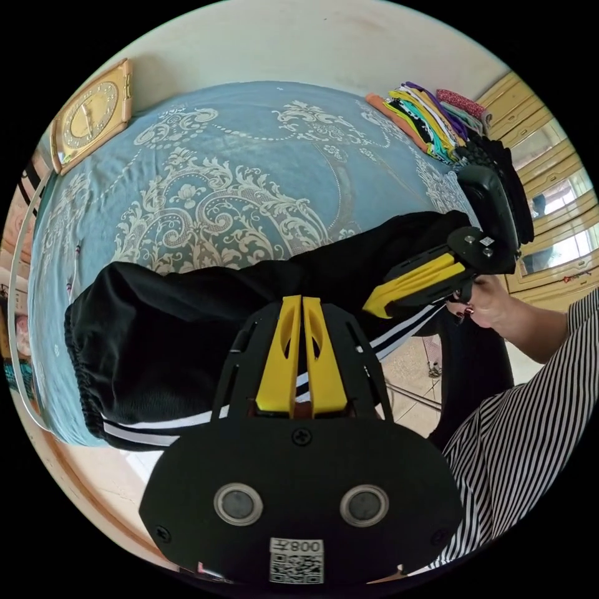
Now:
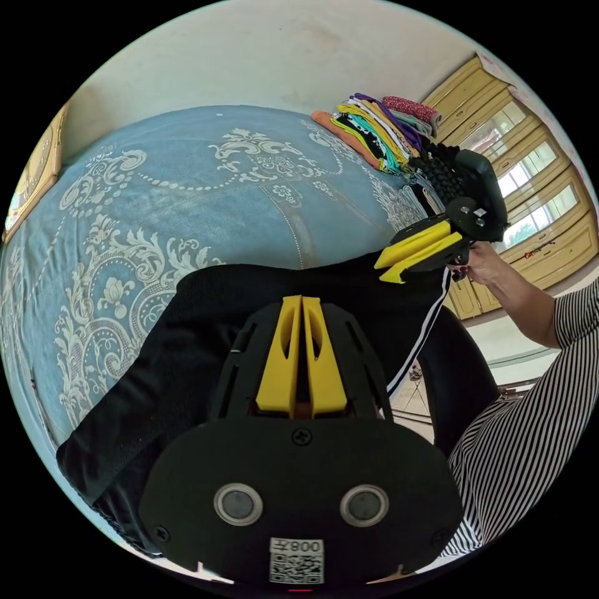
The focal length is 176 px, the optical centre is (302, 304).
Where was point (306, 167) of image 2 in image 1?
[355, 137]
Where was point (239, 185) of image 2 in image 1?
[296, 140]
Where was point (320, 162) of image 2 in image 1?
[368, 135]
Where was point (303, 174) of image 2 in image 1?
[351, 141]
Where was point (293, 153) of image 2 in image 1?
[344, 125]
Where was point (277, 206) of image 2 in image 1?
[325, 159]
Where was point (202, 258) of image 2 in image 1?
[262, 180]
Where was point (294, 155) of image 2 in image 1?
[345, 126]
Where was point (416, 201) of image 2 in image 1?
[459, 188]
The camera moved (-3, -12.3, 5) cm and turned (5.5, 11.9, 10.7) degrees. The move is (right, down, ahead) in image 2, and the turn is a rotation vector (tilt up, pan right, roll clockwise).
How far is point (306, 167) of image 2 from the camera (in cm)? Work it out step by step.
Match in image 1: (355, 137)
Lens distortion: too large to triangulate
Estimated depth ≈ 42.3 cm
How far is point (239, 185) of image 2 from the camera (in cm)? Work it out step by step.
Match in image 1: (296, 140)
Lens distortion: too large to triangulate
Estimated depth ≈ 31.0 cm
